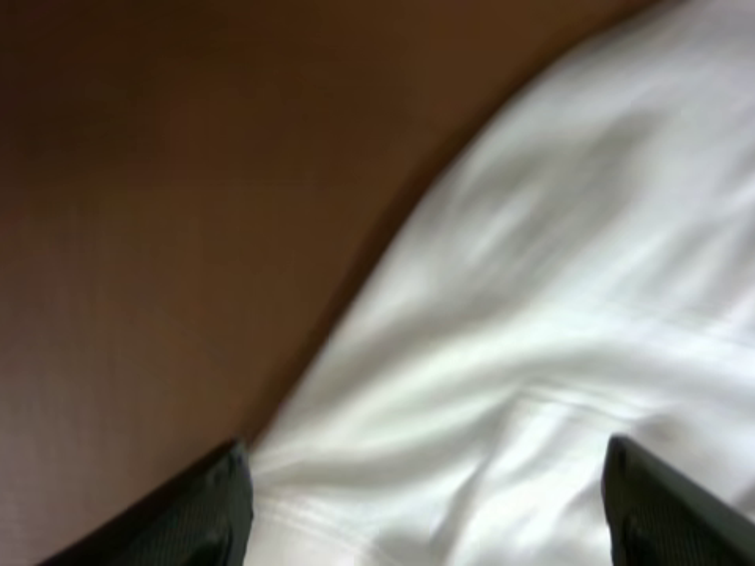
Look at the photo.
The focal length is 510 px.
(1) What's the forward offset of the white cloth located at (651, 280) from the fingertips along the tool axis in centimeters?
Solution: 8.0
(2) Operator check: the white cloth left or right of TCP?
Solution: right
